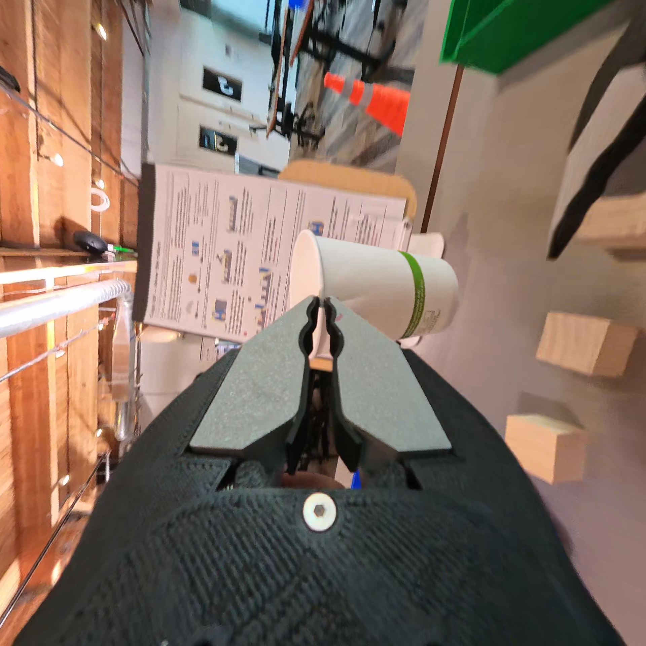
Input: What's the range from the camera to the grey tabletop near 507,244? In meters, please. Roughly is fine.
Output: 0.4 m
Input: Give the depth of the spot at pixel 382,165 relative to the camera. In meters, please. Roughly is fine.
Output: 2.3 m
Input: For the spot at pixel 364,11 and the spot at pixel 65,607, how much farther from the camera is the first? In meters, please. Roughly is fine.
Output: 2.9 m
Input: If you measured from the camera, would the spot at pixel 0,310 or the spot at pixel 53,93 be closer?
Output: The spot at pixel 0,310
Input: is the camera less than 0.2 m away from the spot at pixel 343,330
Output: Yes
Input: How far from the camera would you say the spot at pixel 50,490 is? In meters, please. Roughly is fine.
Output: 3.7 m
